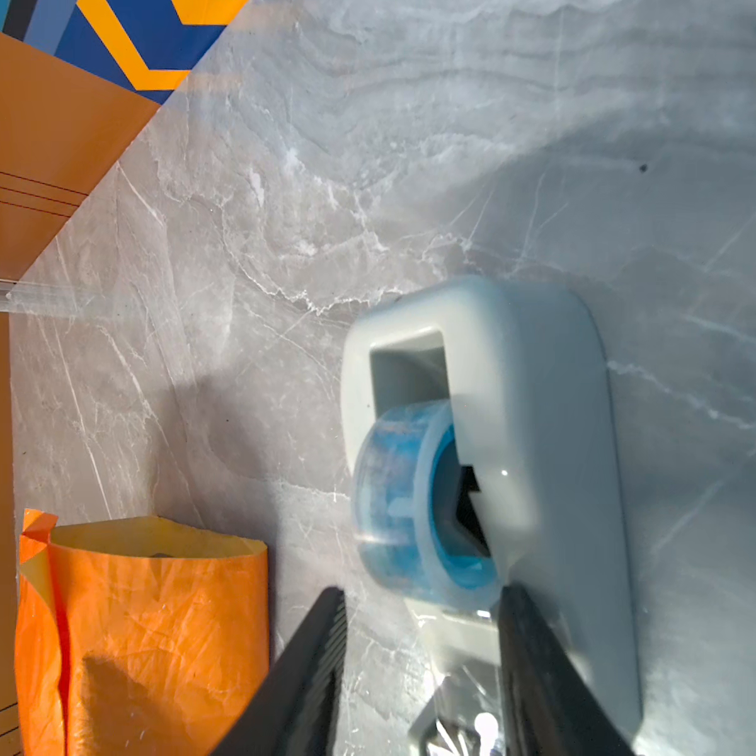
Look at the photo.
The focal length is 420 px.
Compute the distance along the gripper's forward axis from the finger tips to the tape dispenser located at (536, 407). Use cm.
1.3 centimeters
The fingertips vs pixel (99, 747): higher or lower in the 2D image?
higher
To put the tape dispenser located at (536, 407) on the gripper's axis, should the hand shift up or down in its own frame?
up
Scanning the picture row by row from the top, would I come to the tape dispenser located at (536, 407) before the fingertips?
yes
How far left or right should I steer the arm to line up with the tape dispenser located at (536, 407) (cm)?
right 2.3 centimeters
